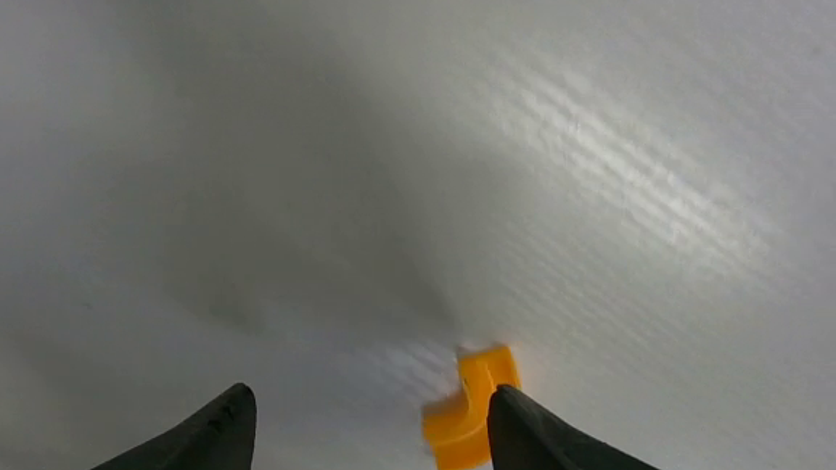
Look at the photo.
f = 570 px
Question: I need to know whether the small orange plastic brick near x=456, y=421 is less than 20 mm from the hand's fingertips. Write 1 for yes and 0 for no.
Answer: 0

